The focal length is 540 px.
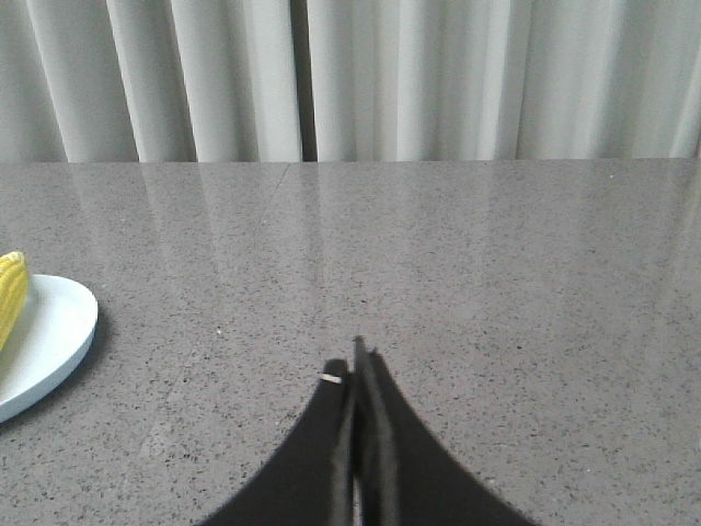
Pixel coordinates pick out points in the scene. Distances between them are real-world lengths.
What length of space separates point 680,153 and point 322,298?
0.579 m

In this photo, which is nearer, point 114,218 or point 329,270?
point 329,270

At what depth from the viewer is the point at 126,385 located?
36.4 centimetres

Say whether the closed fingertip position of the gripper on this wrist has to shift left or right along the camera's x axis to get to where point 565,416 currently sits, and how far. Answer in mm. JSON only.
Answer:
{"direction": "right", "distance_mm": 128}

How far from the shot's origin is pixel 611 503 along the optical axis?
0.274 metres

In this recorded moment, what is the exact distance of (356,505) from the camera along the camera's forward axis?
13.1cm

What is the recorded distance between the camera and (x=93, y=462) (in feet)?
1.007

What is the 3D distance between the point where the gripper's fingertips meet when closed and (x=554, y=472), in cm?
22.3

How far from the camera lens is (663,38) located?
68.6 cm

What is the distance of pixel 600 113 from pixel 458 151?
189 millimetres

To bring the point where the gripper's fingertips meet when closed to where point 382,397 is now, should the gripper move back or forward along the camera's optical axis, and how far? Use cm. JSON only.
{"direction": "back", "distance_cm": 2.4}

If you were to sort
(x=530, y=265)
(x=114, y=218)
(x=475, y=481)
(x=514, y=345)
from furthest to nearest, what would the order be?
(x=114, y=218), (x=530, y=265), (x=514, y=345), (x=475, y=481)

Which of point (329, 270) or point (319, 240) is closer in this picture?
point (329, 270)

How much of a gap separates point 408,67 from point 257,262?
363mm

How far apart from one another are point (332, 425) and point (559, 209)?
1.866 feet

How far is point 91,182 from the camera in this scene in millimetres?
721

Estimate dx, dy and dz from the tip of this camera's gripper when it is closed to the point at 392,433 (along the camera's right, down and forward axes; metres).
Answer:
(0.004, -0.004, -0.035)

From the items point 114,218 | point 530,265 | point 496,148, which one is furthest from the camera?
point 496,148

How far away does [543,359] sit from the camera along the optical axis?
0.373 m

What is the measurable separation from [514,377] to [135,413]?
9.61 inches

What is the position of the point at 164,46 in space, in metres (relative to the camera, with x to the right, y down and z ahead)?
(-0.248, -0.277, 0.739)

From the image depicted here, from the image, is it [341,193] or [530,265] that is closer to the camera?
[530,265]

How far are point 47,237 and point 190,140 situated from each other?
0.949 ft

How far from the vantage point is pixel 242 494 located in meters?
0.068

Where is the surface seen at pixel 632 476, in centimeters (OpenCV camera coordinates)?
(15.1, 12.0, 28.8)

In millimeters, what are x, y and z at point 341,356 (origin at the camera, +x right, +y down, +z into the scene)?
(-4, 75, 383)

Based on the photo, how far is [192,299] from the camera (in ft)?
1.493
